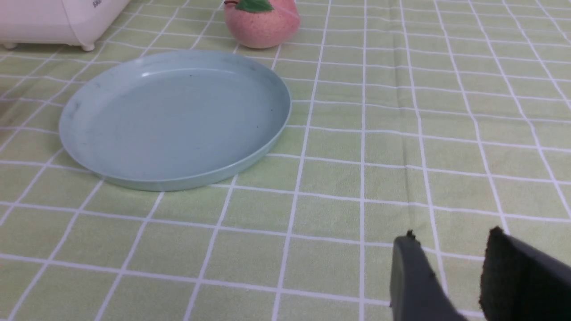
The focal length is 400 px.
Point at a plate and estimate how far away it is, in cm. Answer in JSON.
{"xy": [175, 119], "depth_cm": 35.4}
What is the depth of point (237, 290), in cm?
23.8
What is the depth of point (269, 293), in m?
0.237
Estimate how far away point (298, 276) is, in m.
0.245
